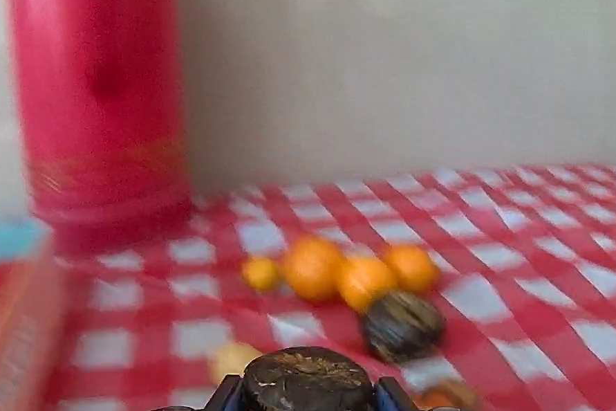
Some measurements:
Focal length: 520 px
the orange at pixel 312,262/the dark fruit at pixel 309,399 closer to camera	the dark fruit
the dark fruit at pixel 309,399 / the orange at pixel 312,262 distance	7 inches
